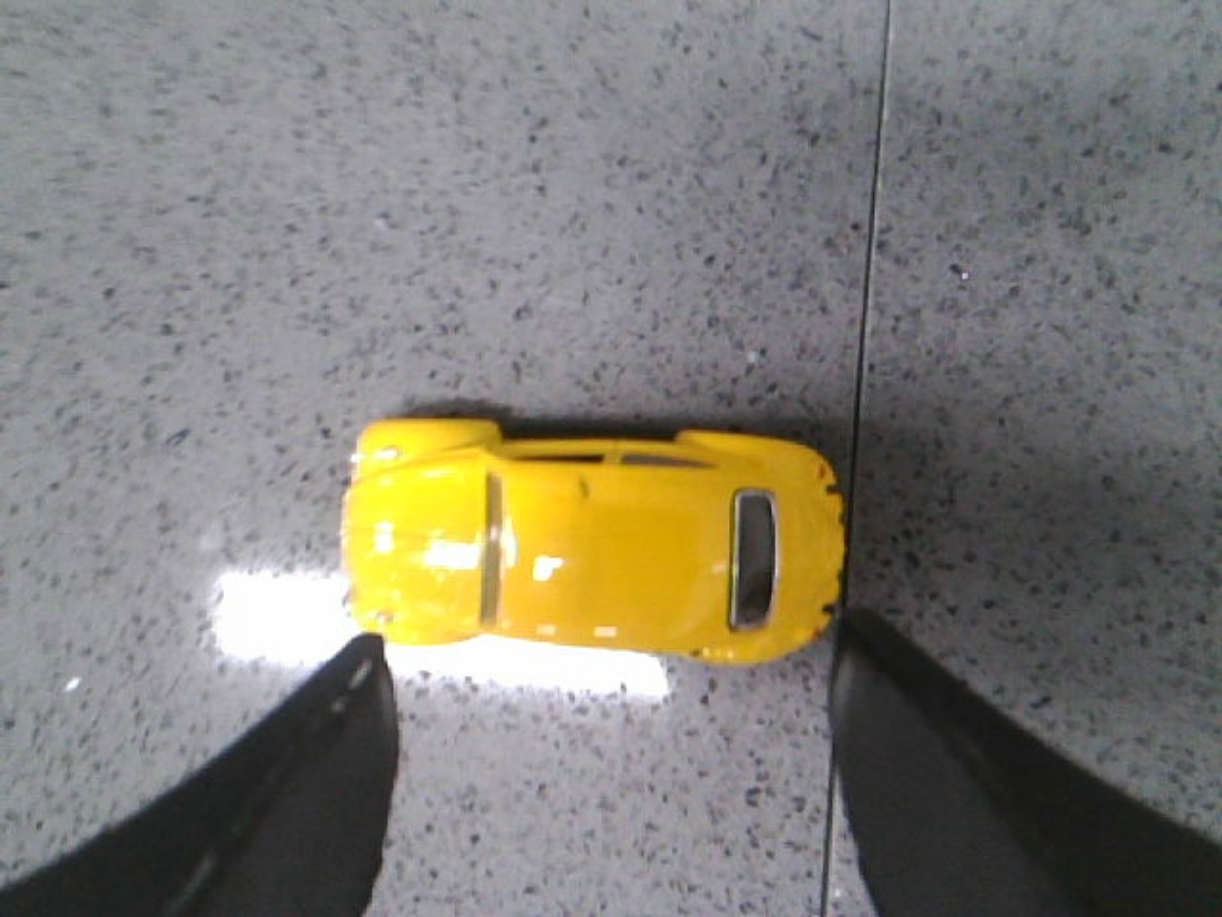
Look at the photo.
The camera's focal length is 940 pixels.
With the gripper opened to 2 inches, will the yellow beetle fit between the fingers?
Yes
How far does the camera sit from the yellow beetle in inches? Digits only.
6.9
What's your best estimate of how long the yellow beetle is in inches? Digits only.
4.1
